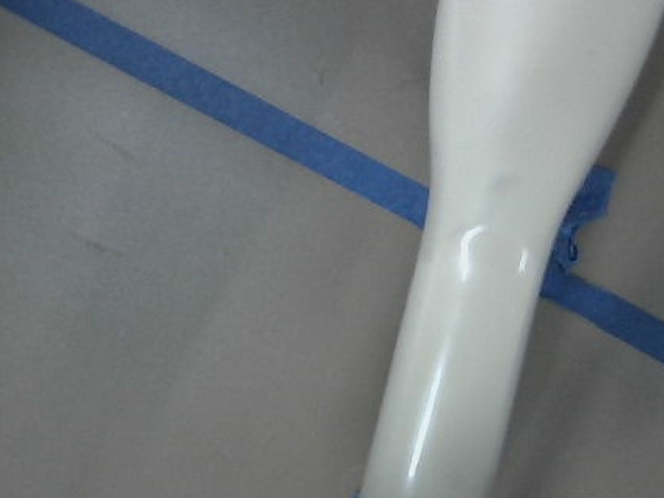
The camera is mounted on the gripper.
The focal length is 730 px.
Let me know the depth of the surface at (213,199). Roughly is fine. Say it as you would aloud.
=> One hundred ninety-three millimetres.
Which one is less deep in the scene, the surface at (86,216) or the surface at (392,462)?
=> The surface at (392,462).
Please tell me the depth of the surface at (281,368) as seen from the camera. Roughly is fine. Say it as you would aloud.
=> Two hundred six millimetres.
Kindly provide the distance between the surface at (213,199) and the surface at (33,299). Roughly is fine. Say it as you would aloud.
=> Sixty-one millimetres.
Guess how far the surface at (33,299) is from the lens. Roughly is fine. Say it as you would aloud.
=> Two hundred six millimetres.
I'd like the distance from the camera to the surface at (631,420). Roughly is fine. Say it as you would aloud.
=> Two hundred one millimetres.
